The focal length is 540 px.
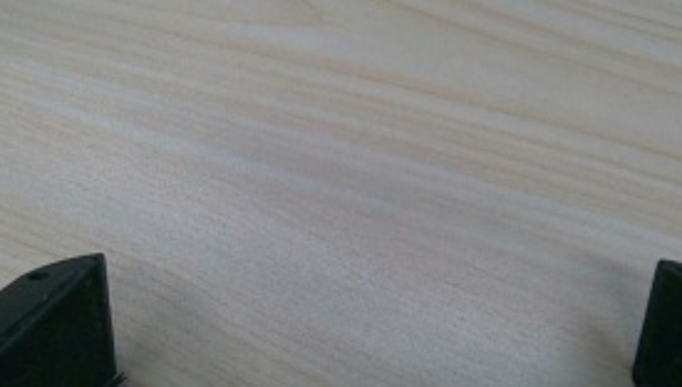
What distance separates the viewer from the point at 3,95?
0.415 ft

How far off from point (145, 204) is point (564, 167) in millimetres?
91

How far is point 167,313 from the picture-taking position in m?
0.10

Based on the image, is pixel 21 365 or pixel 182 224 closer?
pixel 21 365

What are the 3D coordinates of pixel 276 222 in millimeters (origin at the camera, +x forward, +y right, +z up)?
(112, -14, -6)

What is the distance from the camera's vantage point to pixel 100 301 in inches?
3.02

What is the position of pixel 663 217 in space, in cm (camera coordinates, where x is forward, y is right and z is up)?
(11.5, 6.7, -0.5)

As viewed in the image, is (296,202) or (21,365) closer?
(21,365)

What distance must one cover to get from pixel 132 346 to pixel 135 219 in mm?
27

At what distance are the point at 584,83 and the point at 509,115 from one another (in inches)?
0.84

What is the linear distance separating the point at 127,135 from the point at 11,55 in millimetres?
41

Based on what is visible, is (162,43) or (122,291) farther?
(162,43)

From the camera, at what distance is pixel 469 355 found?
0.10 m

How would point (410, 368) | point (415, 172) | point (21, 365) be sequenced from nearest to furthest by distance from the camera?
point (21, 365) → point (410, 368) → point (415, 172)

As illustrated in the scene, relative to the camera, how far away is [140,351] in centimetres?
9.7

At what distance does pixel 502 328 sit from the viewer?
0.334 ft

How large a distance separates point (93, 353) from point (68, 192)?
5.0 centimetres

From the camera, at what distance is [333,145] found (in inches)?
4.79

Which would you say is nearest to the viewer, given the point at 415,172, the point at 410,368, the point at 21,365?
the point at 21,365

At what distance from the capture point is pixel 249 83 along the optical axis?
0.426ft

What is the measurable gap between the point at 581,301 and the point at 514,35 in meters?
0.07

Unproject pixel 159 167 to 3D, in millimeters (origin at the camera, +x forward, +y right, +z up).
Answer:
(118, -40, 6)

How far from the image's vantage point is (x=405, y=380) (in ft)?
0.32
